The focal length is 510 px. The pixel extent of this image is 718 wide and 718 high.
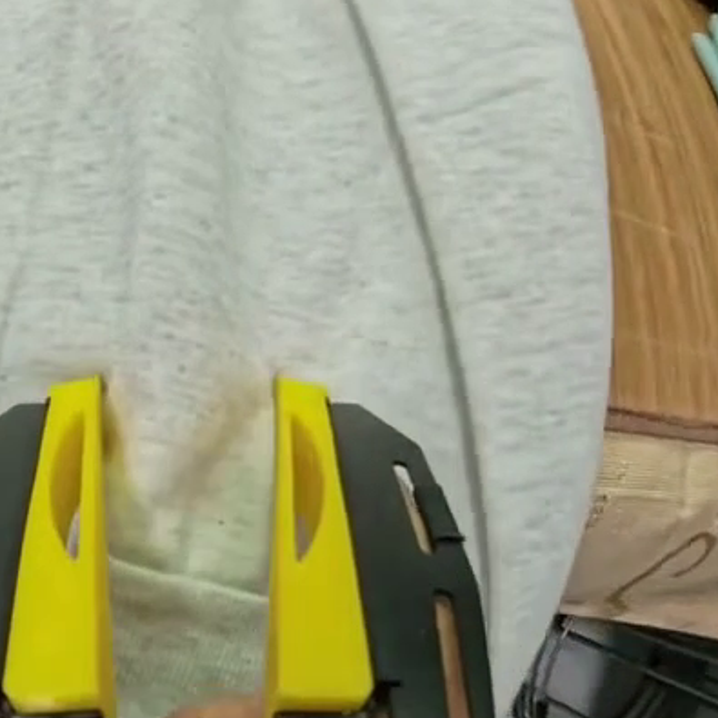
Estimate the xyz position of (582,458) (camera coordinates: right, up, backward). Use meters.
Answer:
(0.080, -0.032, -0.173)

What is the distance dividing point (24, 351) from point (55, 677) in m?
0.139

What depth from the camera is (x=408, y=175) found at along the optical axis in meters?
0.202

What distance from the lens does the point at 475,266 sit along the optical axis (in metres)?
0.181

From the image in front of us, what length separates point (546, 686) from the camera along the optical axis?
74.3cm

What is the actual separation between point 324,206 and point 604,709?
1.068 metres

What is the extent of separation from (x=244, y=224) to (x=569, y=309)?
0.120 m

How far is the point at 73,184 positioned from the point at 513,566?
0.216 metres

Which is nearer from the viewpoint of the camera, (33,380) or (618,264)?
(33,380)

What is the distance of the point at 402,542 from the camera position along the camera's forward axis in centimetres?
8.5

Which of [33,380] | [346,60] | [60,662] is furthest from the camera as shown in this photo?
[346,60]

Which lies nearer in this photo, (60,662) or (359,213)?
(60,662)

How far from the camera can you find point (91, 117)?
180 millimetres

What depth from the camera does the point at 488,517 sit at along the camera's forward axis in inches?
6.59

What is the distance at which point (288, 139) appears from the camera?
200 mm

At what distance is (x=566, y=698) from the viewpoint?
77.0cm

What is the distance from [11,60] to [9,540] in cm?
23.2

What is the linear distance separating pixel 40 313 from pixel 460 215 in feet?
0.515

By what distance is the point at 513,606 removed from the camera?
164 millimetres

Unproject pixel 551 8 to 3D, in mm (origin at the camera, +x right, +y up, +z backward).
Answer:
(98, 154, -200)

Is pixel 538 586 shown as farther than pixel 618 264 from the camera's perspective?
No

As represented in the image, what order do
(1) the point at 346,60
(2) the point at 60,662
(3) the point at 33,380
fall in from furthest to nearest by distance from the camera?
1. (1) the point at 346,60
2. (3) the point at 33,380
3. (2) the point at 60,662

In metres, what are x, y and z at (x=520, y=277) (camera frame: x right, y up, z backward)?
(0.058, 0.029, -0.180)
